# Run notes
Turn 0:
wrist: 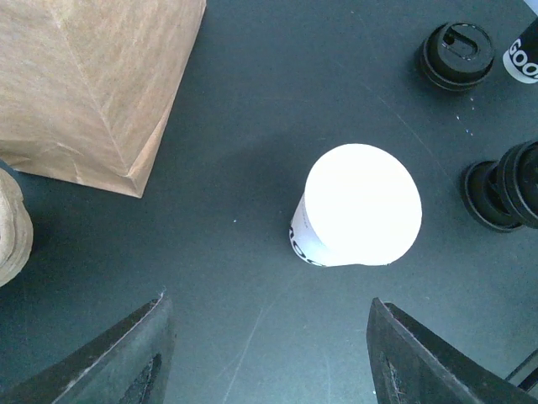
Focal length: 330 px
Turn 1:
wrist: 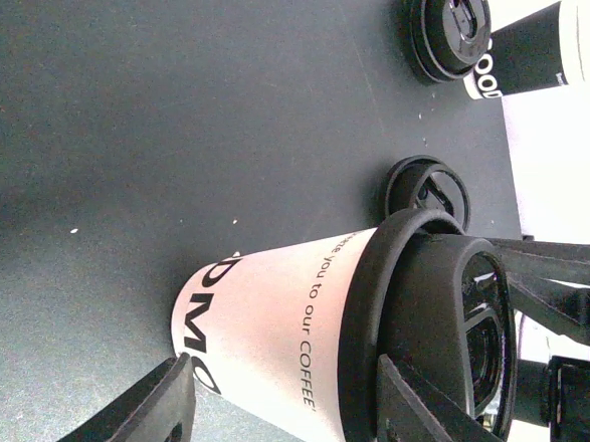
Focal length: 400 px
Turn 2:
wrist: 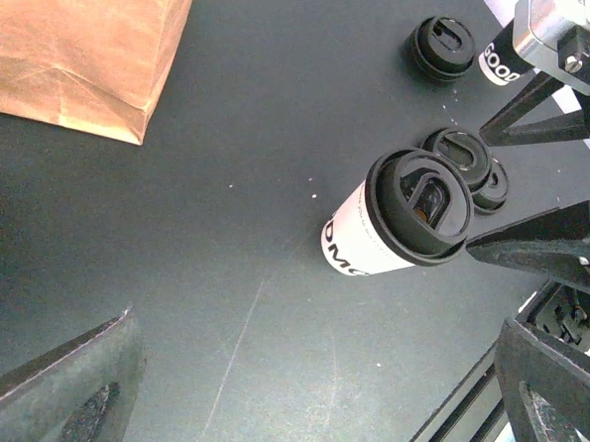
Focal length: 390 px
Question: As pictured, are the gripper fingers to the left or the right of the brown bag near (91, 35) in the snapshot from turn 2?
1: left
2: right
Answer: 2

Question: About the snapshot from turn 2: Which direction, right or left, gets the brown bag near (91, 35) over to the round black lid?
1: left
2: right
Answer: 2

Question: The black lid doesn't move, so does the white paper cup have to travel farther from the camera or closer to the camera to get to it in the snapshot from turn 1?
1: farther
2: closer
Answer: 1

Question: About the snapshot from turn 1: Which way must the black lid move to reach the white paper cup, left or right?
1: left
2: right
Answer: 1

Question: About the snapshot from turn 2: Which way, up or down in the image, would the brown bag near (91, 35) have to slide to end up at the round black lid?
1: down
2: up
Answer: 1

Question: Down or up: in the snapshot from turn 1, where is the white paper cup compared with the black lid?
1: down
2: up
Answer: 1

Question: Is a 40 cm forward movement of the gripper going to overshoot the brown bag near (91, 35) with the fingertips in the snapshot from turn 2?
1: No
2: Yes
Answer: 2

